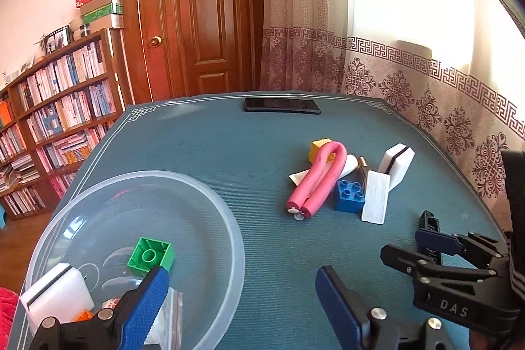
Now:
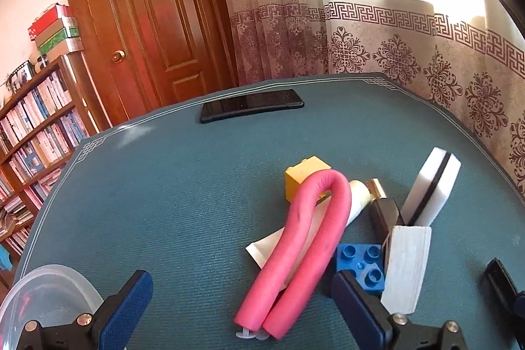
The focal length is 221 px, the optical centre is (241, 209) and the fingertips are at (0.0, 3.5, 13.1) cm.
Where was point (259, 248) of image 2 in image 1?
[296, 177]
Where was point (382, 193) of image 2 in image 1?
[364, 163]
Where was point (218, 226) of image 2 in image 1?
[266, 167]
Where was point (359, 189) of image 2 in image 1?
[351, 158]
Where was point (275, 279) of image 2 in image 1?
[307, 187]
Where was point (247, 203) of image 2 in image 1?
[285, 158]
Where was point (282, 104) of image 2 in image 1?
[306, 109]
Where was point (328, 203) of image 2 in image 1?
[334, 158]
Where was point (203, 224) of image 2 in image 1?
[256, 165]
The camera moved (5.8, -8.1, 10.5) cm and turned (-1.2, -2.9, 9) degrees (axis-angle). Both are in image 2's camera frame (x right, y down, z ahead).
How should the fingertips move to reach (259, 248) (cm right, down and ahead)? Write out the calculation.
In image 1: (296, 177)
Lens distortion: small
Corrected for the turn = (296, 177) rotated by (1.2, 2.9, -9) degrees = (302, 163)
Shift in y = 163 − 248 = -85 px
Pixels from centre = 163 − 209 = -46 px
Depth = (focal length × move down − pixels from centre × move ahead) / shift = (221 × (-8.1) − (-46) × 10.5) / (-85) = (-1790.1 − (-483)) / (-85) = -1307.1 / (-85) = 15.4 cm
Right of the camera = (x − centre x) × depth / focal length = (259 − 241) × 15.4 / 221 = 1.3 cm
Down from the camera = (y − centre y) × depth / focal length = (248 − 209) × 15.4 / 221 = 2.7 cm
From the fingertips = (right, down, depth) − fingertips = (1.3, 2.7, 15.4) − (0.0, 3.5, 13.1) = (1.3, -0.8, 2.3) cm
Between the fingers? no
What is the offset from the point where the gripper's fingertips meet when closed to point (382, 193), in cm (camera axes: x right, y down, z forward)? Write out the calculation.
In image 1: (364, 163)
Lens distortion: too large to triangulate
Estimated depth ≈ 14.9 cm
Right of the camera ≈ 11.1 cm
Down from the camera ≈ -1.2 cm
From the fingertips = (right, down, depth) − fingertips = (11.1, -1.2, 14.9) − (0.0, 3.5, 13.1) = (11.1, -4.7, 1.8) cm
Between the fingers? no
